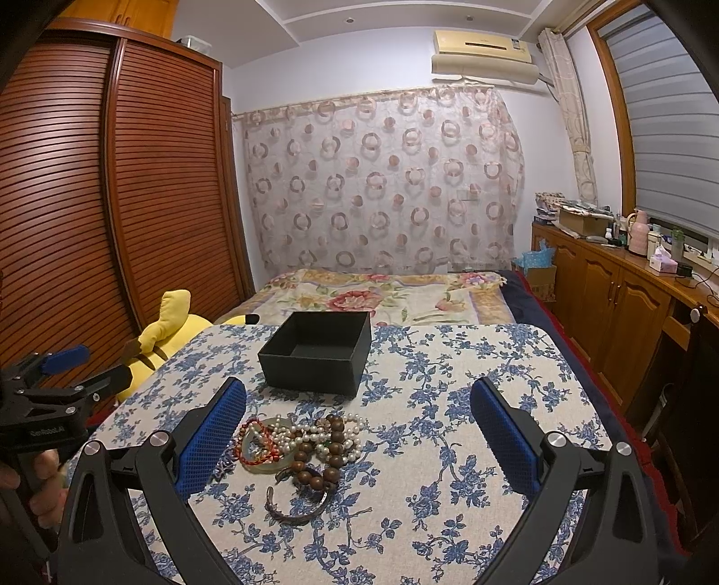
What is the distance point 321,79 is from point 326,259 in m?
1.61

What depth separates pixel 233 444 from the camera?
0.27 metres

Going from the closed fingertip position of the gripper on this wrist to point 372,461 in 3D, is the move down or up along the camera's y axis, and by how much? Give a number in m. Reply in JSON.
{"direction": "down", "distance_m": 0.120}

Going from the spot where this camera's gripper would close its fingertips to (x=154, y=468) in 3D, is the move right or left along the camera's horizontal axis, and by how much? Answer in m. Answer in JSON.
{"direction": "left", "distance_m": 0.056}

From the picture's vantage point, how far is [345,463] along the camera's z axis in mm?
242

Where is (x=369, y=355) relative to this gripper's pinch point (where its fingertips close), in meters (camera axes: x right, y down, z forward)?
(0.016, 0.042, 0.286)

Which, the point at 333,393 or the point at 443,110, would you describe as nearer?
the point at 333,393

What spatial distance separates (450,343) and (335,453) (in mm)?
261

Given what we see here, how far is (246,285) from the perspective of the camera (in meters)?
1.61

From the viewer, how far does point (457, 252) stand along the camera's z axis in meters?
2.12

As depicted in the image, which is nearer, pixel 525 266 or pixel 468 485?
pixel 468 485

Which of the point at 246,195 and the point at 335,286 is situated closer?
the point at 335,286

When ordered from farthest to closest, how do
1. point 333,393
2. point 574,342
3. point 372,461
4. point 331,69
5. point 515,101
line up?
point 331,69, point 515,101, point 574,342, point 333,393, point 372,461

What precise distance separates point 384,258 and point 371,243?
0.16m

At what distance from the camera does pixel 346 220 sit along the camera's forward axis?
2.18 m

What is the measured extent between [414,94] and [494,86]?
68.0 cm

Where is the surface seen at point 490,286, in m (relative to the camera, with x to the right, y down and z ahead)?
(0.667, -0.086, 1.283)

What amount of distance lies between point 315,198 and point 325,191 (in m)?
0.10

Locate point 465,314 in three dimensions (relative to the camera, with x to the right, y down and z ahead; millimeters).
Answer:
(441, 44, 1085)

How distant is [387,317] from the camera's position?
1.15m

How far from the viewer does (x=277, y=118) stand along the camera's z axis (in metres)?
1.91

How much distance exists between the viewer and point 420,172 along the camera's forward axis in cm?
193.8

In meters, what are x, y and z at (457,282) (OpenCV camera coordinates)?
(0.523, -0.109, 1.395)

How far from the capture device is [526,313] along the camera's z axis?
1.01 metres

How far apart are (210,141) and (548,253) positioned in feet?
7.22

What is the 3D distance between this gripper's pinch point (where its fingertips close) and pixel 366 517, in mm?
157

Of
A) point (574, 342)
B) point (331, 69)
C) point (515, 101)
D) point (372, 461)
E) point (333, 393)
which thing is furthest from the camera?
point (331, 69)
